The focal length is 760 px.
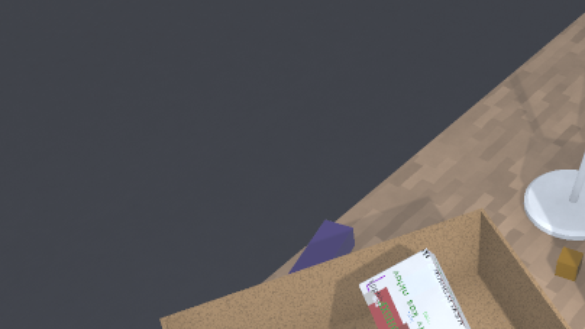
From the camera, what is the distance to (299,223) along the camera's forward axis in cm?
235.1

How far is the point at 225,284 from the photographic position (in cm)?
220.9

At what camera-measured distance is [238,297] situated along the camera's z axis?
2.884ft

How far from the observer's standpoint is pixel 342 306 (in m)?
0.948

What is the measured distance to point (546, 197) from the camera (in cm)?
106.1

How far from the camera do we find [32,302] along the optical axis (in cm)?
226.6

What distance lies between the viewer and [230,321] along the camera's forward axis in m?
0.899

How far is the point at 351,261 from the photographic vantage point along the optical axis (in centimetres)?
90.1

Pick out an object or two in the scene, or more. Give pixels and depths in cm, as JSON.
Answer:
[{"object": "block", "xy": [569, 264], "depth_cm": 95.0}]
